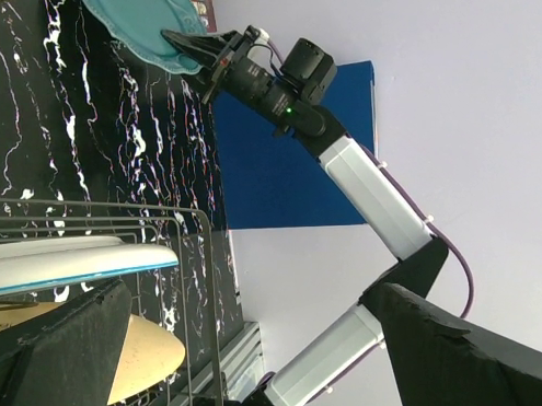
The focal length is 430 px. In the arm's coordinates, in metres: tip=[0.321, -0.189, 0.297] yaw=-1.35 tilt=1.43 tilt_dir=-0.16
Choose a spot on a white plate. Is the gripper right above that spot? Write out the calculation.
White plate: pixel (14, 271)
Where the gripper would land: (43, 295)
Error right in the image ≈ -0.009 m
Error up in the image ≈ 0.009 m
Image right, in the arm's axes = (cos(yaw), sin(yaw)) = (cos(-1.35), sin(-1.35)) = (0.219, -0.976)
Image up, in the arm's axes = (-sin(yaw), cos(yaw)) = (0.976, 0.219)
Move = error right × image right + error up × image up = -0.009 × (0.219, -0.976) + 0.009 × (0.976, 0.219) = (0.007, 0.011) m
New position = tip + move = (0.321, -0.189) + (0.007, 0.011) = (0.328, -0.178) m
Distance to move = √(0.007² + 0.011²) = 0.013 m
Lined up (within 0.02 m)? 0.013 < 0.02, so yes
